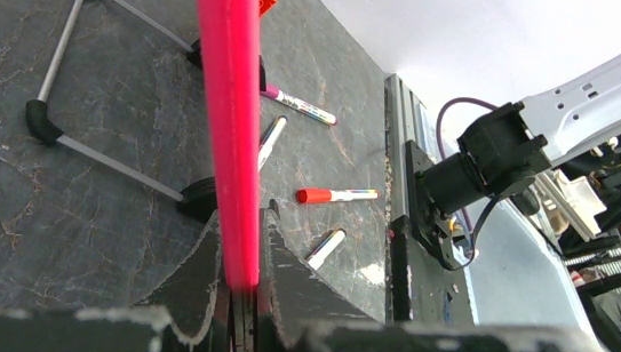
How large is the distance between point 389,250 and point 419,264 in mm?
42

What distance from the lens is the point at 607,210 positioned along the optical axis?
5.346ft

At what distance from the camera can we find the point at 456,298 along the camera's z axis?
1.812 feet

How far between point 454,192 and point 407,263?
0.151 m

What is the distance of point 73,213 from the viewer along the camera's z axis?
237 mm

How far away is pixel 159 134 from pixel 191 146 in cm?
2.7

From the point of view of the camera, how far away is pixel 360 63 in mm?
760

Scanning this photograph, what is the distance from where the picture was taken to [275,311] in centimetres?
7.7

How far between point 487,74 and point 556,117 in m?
0.357

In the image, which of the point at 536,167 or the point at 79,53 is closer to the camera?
the point at 79,53

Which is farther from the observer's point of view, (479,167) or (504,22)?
(504,22)

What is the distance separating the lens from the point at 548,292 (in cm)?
88.9

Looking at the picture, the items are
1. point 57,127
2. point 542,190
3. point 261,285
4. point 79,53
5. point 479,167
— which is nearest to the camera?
point 261,285

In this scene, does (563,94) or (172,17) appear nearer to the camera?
(172,17)

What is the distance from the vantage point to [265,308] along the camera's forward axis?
82 millimetres

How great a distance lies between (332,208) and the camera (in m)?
0.452

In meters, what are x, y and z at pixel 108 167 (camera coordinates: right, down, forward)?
(-0.115, -0.005, 0.269)

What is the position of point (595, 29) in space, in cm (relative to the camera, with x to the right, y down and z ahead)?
(44.2, -23.1, 81.7)

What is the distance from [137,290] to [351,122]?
39.8cm

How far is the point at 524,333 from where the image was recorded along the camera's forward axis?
3.7cm

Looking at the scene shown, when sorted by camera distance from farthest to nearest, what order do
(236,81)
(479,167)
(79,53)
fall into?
1. (479,167)
2. (79,53)
3. (236,81)

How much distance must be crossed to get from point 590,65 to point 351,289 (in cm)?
67.5

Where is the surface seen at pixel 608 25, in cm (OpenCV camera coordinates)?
(45.9, -23.4, 81.1)
